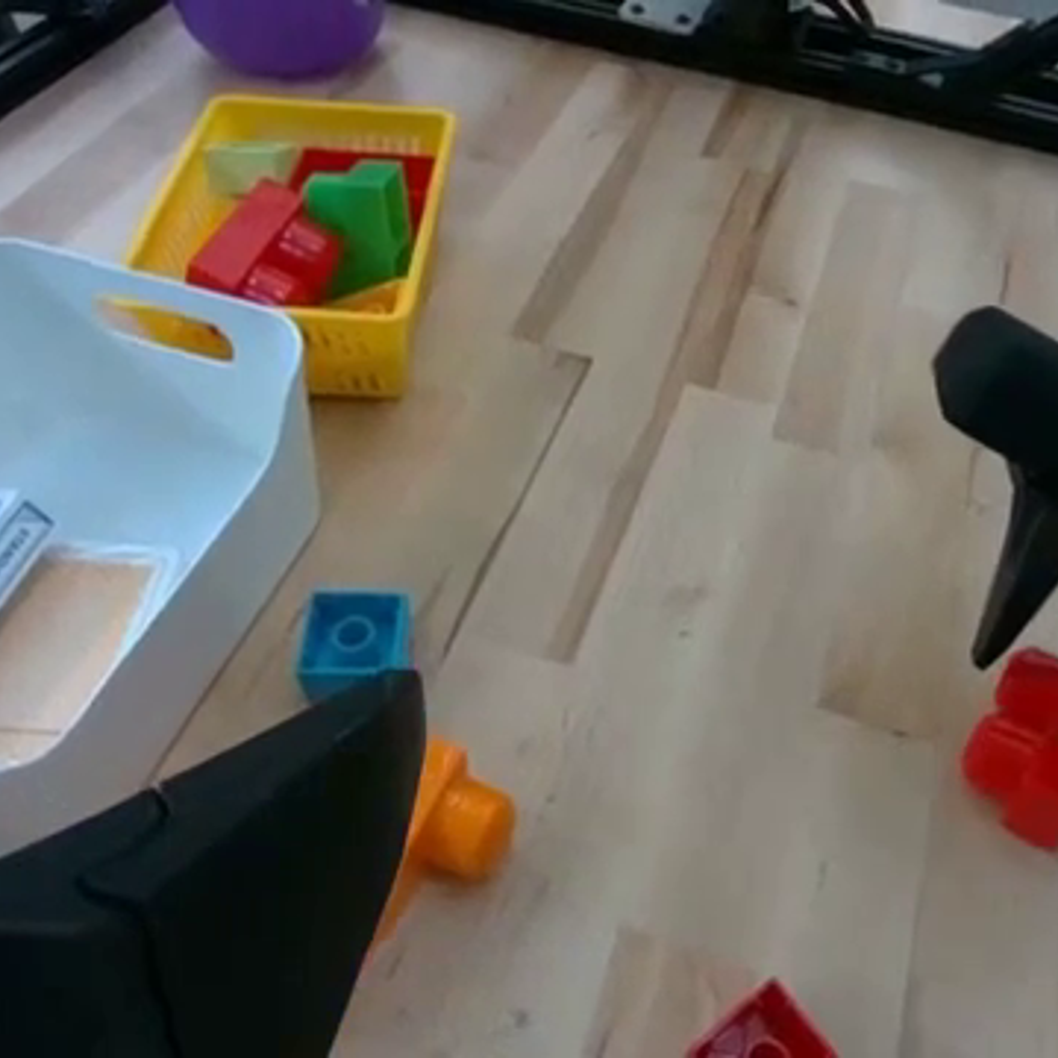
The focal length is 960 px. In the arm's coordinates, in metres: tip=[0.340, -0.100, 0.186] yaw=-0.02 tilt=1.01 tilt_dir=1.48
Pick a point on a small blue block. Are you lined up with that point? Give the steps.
Small blue block: pixel (351, 621)
Where the gripper would land, going straight down: (627, 1035)
Gap right in the picture: about -0.097 m
Gap up in the picture: about 0.119 m
Picture right, in the arm's axes = (cos(yaw), sin(yaw)) = (cos(-0.02), sin(-0.02)) = (1.000, -0.020)
Picture up, in the arm's axes = (-sin(yaw), cos(yaw)) = (0.020, 1.000)
Move = gap right * picture right + gap up * picture up = -0.097 * (1.000, -0.020) + 0.119 * (0.020, 1.000) = (-0.095, 0.121) m
Goal = tip + move = (0.340, -0.100) + (-0.095, 0.121) = (0.245, 0.021) m
Length of the move = sqrt((-0.095)^2 + 0.121^2) = 0.154 m
Lined up (within 0.02 m)? 0.154 >= 0.02, so no
